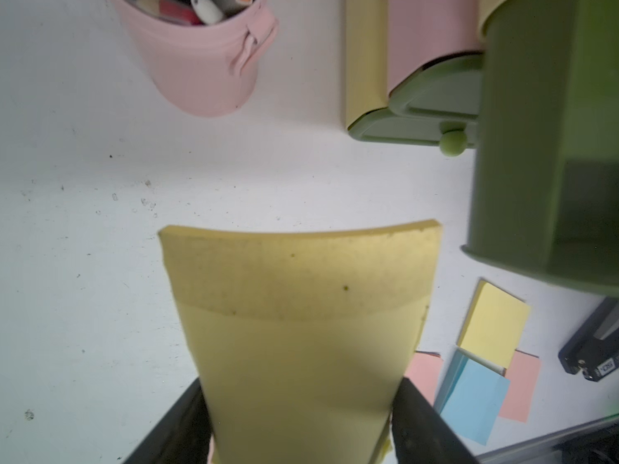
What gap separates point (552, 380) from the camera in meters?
0.36

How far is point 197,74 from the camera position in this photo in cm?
17.7

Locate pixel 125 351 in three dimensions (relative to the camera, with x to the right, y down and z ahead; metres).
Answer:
(-0.156, 0.095, 0.234)

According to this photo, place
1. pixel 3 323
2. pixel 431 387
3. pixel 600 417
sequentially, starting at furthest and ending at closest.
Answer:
pixel 600 417 > pixel 431 387 > pixel 3 323

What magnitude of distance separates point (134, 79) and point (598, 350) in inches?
22.62

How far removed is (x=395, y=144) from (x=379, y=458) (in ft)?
0.86

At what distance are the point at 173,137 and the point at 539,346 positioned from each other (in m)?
0.48

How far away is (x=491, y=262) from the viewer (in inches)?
4.70

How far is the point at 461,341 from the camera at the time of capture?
321mm

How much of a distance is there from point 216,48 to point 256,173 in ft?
0.37

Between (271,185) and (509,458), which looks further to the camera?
(509,458)

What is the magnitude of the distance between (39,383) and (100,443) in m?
0.07

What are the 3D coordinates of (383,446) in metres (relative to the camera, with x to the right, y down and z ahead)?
(0.024, 0.066, 0.091)

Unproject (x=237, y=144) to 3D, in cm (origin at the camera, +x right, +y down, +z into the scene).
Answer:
(-6.5, -7.5, 25.2)

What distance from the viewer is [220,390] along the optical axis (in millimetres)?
72

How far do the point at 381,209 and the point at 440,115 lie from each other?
10.1 centimetres

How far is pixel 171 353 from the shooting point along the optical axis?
0.798ft

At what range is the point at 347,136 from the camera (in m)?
0.28

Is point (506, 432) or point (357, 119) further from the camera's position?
point (506, 432)

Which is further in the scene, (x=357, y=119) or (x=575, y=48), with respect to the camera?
(x=357, y=119)

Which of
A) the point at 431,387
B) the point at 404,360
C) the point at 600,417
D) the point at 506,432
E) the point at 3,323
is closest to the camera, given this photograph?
the point at 404,360

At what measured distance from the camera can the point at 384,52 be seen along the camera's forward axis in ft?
0.66

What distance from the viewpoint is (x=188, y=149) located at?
243mm
